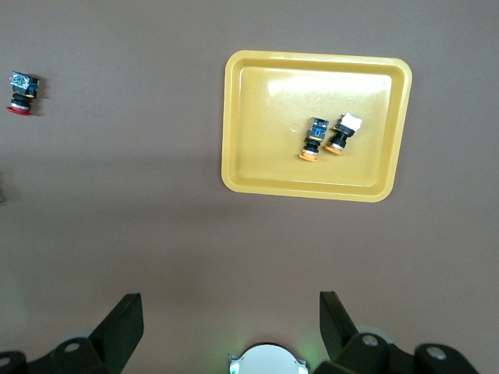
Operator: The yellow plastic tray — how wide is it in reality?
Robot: 33.1 centimeters
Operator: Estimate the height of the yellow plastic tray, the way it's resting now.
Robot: 2.4 centimeters
